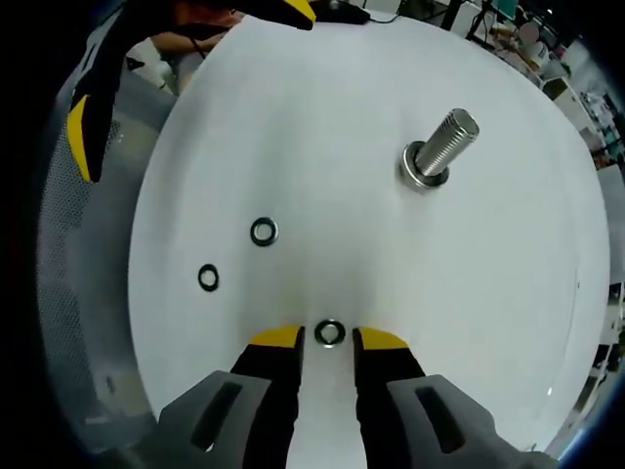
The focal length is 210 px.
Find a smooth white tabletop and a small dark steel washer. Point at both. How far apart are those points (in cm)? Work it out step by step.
Smooth white tabletop: pixel (391, 254), depth ≈ 12.7 cm
Small dark steel washer: pixel (331, 333), depth ≈ 12.1 cm
Offset across the image ≈ 6.3 cm
Depth offset = 12.7 - 12.1 = 0.6 cm
Distance = √(offset across the image² + depth offset²) = √(6.3² + 0.6²) = 6.3 cm
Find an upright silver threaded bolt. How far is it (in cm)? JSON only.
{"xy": [439, 147], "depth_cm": 9.0}
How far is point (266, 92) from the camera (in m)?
0.15
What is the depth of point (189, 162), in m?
0.14
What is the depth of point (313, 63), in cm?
15.6
